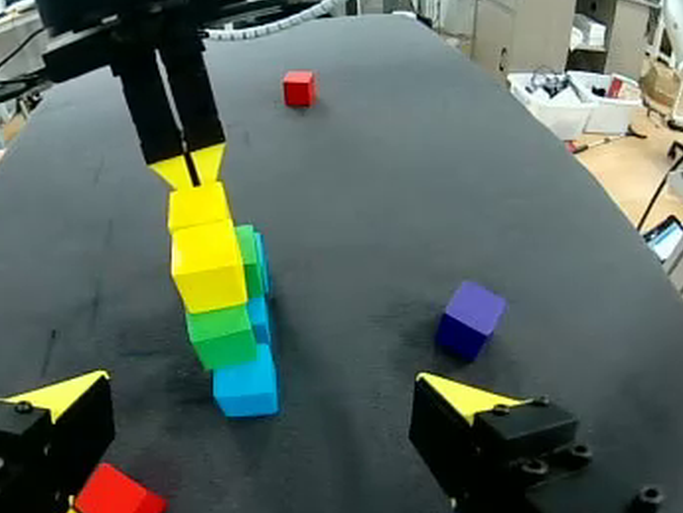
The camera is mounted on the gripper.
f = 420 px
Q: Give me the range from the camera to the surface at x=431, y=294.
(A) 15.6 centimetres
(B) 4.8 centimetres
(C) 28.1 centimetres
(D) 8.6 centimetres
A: (C)
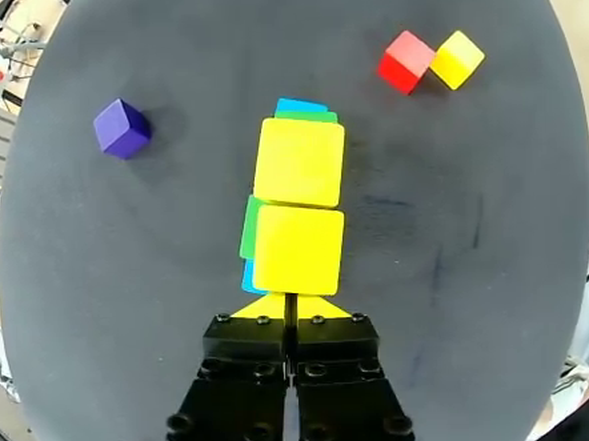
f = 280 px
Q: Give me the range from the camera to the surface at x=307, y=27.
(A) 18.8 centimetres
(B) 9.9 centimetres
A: (A)
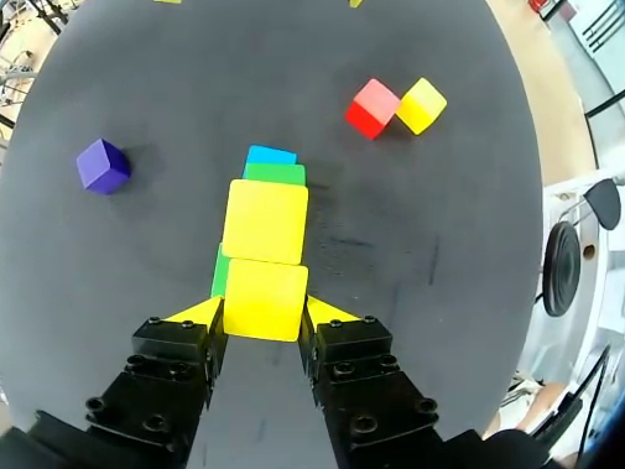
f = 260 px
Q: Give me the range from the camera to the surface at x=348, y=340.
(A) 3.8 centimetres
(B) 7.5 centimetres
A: (B)
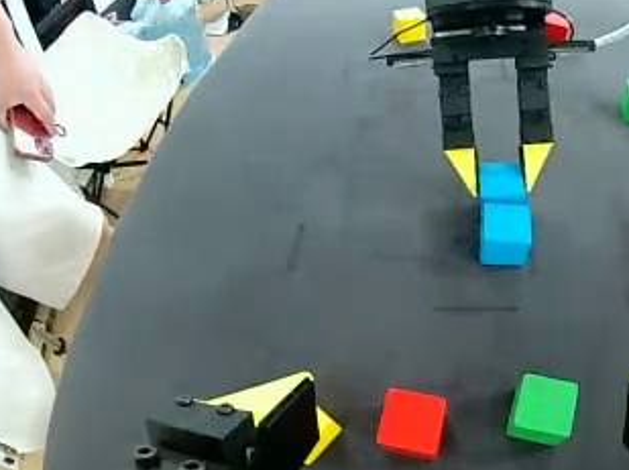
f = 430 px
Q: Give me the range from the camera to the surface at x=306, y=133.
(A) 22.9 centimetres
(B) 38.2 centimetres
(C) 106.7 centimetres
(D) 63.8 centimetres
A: (B)
